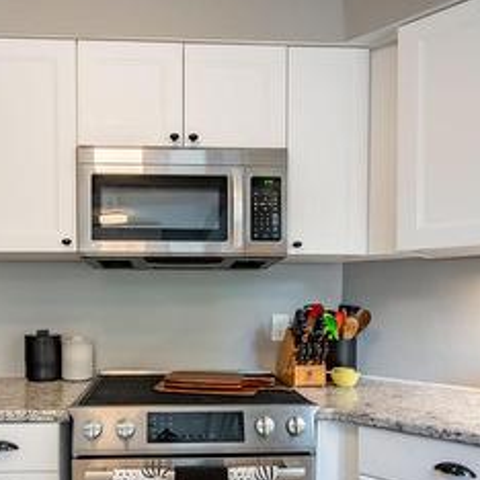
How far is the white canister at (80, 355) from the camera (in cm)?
207.0
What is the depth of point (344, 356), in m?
2.088
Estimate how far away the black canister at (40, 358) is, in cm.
205.3
